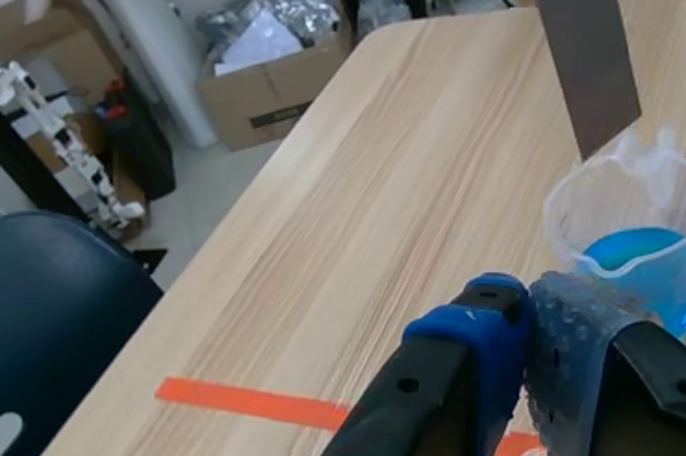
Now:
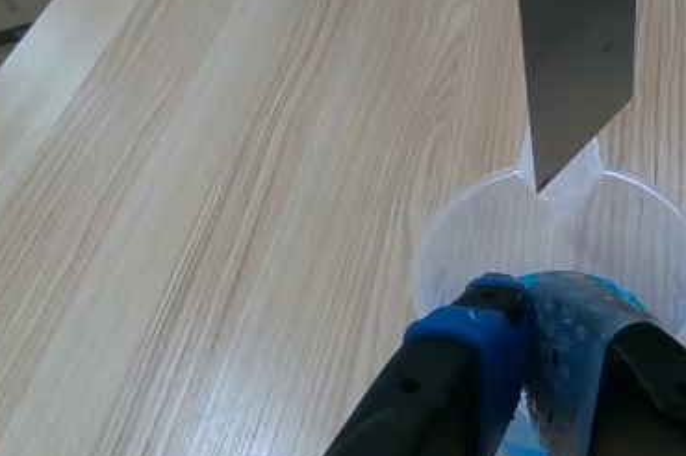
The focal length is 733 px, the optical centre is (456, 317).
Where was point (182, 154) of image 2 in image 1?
[411, 172]
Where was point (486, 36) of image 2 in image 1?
hidden
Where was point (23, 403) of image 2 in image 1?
[310, 310]
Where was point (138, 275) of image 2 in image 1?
[381, 242]
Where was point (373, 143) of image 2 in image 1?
[538, 163]
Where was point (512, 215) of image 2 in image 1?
[609, 185]
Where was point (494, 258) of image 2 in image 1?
[597, 212]
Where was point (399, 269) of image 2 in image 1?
[547, 238]
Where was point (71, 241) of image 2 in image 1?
[340, 224]
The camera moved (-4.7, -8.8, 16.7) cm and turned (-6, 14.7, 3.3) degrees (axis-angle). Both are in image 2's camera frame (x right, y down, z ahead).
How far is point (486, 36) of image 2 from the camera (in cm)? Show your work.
In image 1: hidden, so can't triangulate
Depth by eye ≈ 45.3 cm
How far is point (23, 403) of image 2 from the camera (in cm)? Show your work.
In image 1: (310, 310)
Lens distortion: small
Without the rotation = (310, 310) rotated by (6, -14.7, -3.3) degrees = (95, 243)
Disparity in y = 243 - 403 = -160 px
Pixels from centre = 243 - 317 = -74 px
Depth = (focal length · move down - pixels from centre · move ahead) / disparity = (733 · (-8.8) - (-74) · 16.7) / (-160) = (-6450.4 - (-1235.8)) / (-160) = -5214.6 / (-160) = 32.6 cm
